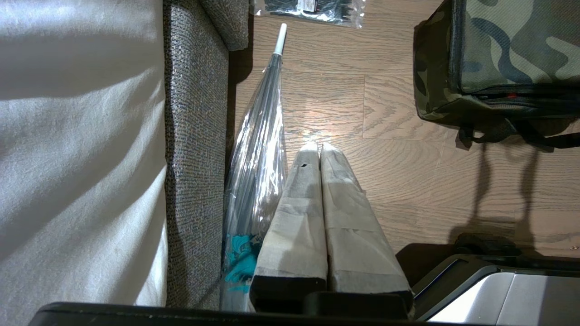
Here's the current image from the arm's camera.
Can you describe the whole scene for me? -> The camera looks down at a wooden floor beside grey upholstered furniture with a white cloth on it. A long, clear plastic item with a white tip lies next to two pale, taped gripper fingers. A camouflage bag sits at the upper right, and a clear plastic packet is at the top.
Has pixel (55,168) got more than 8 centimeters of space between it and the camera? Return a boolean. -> True
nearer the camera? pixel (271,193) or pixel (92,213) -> Pixel (92,213).
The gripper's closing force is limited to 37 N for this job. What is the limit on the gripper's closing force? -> 37 N
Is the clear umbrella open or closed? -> The clear umbrella is closed.
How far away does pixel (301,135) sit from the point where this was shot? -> Approximately 62.0 centimeters.
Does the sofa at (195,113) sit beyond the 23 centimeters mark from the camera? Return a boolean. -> True
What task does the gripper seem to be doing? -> Possibly reaching toward items on the floor
